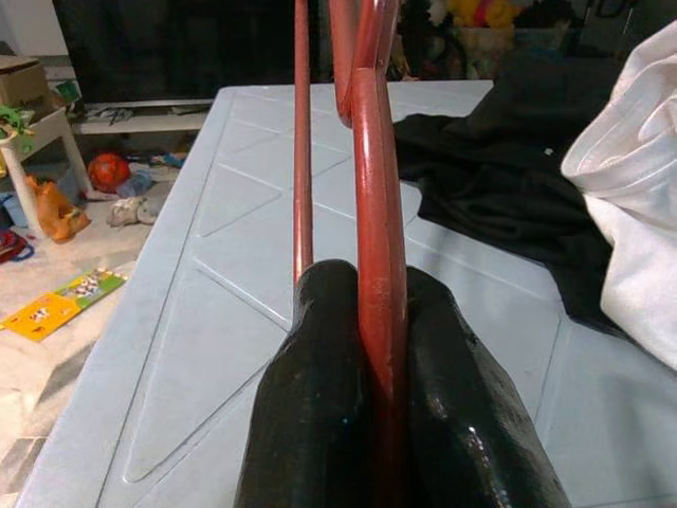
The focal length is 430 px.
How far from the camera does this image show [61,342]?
1.201 meters

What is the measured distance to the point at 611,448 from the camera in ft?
0.532

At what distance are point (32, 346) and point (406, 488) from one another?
1.440 meters

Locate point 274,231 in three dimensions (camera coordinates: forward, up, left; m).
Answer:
(0.304, 0.016, 0.049)

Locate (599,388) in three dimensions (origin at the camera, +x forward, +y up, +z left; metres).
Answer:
(0.186, -0.058, -0.110)

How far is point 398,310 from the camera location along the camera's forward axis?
0.224 feet

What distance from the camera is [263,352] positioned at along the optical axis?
202 mm

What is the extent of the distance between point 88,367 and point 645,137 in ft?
0.932

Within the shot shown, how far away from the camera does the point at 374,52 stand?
0.093 metres

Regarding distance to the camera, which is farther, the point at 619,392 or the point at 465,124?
the point at 465,124

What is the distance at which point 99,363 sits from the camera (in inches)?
7.77

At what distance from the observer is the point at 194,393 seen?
182 mm

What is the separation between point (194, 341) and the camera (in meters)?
0.209

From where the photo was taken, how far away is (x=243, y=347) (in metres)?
0.205

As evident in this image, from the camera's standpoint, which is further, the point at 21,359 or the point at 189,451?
the point at 21,359

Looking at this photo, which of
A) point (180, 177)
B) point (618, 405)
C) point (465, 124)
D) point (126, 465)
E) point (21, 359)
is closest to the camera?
point (126, 465)

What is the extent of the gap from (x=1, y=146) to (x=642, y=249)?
1834 millimetres

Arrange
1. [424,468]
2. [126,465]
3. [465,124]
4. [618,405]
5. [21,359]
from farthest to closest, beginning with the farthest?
[21,359], [465,124], [618,405], [126,465], [424,468]

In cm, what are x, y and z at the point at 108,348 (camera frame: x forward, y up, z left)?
(20.5, -4.5, 11.2)

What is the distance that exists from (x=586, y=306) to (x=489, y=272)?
0.182ft

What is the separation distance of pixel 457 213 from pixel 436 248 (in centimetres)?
3.0

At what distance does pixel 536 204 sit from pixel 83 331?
133.0 cm

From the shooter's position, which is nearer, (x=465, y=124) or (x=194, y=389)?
(x=194, y=389)
